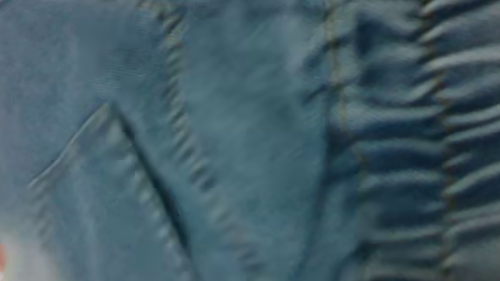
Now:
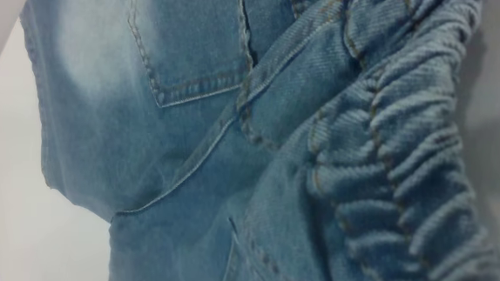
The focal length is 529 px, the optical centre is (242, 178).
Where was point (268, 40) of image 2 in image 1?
out of view
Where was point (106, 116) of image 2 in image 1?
out of view
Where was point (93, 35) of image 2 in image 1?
out of view
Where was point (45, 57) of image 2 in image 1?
out of view
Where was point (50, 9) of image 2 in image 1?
out of view
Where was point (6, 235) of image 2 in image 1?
out of view
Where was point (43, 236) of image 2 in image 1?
out of view
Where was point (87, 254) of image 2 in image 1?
out of view
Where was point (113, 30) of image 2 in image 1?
out of view
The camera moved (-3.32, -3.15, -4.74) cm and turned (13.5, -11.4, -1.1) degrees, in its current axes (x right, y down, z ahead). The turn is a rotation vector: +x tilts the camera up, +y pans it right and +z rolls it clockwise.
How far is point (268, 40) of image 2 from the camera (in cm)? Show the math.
Match in image 1: out of view, so can't triangulate
Estimated depth ≈ 26.8 cm
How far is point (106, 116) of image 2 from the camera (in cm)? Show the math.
Match in image 1: out of view, so can't triangulate
Estimated depth ≈ 39.6 cm
